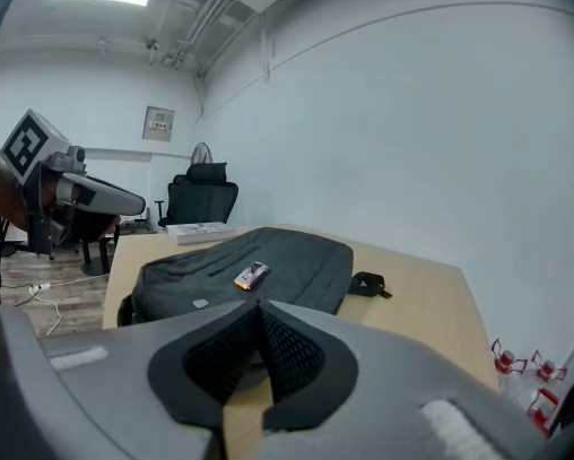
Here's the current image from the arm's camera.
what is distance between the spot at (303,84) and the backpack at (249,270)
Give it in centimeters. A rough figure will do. 130 centimeters
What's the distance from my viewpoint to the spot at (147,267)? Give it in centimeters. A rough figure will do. Estimated at 24 centimeters.
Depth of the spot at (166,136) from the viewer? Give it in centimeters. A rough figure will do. The spot at (166,136) sits about 201 centimeters away.
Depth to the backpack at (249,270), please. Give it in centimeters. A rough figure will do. The backpack at (249,270) sits about 33 centimeters away.
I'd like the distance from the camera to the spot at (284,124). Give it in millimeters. I'd estimate 1151 millimeters.
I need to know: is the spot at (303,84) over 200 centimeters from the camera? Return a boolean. False
